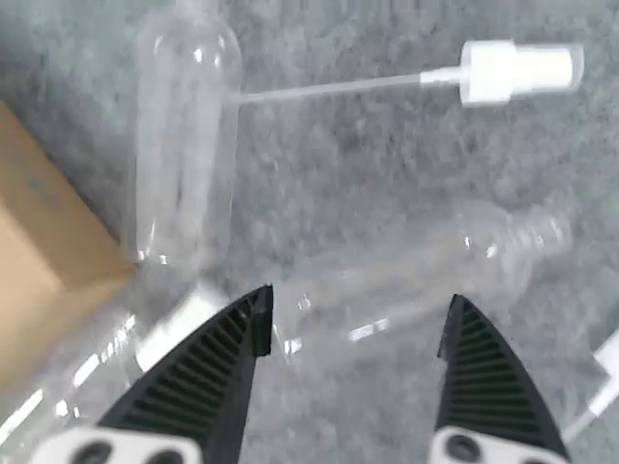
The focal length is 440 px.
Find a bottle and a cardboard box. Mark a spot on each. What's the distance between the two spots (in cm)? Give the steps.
Bottle: at (179, 186), depth ≈ 20.1 cm
Cardboard box: at (63, 282), depth ≈ 15.3 cm
Offset across the image ≈ 4.6 cm
Depth offset = 20.1 − 15.3 = 4.8 cm
Distance = √(offset across the image² + depth offset²) = √(4.6² + 4.8²) = 6.6 cm
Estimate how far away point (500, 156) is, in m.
0.180
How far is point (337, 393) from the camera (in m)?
0.198
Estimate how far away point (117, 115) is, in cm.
20.3
